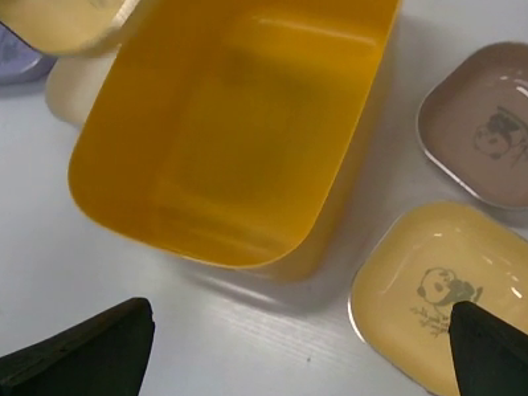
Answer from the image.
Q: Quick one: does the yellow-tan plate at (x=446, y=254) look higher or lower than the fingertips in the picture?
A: In the picture, the yellow-tan plate at (x=446, y=254) appears higher than the fingertips.
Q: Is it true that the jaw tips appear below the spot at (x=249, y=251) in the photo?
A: Yes.
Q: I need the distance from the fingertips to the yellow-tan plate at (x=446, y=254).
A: The yellow-tan plate at (x=446, y=254) is 32.0 centimetres away.
